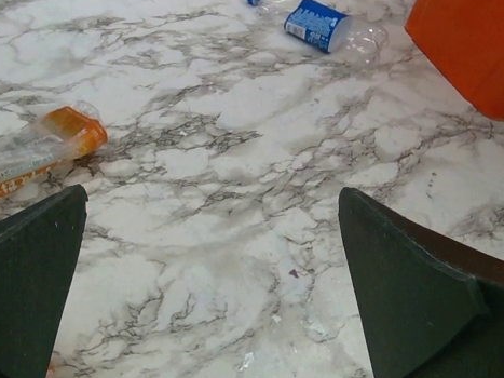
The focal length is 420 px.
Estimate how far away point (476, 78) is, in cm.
57.6
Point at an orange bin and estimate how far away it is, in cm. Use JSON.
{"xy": [490, 19], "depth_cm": 54.1}
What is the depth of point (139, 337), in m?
0.336
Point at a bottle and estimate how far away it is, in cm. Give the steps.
Location: (331, 30)
Edges: (305, 41), (321, 3)
Size in pixels = √((321 − 305)² + (41 − 3)²) = 41 px
Real size ≈ 5.9 cm
Depth = focal length × real size / size in pixels = 420 × 5.9 / 41 = 60.4 cm
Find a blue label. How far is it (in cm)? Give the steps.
Location: (312, 22)
Edges: (305, 41), (323, 5)
Size in pixels = √((323 − 305)² + (41 − 5)²) = 40 px
Real size ≈ 5.7 cm
Depth = focal length × real size / size in pixels = 420 × 5.7 / 40 = 59.9 cm
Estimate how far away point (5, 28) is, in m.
0.561
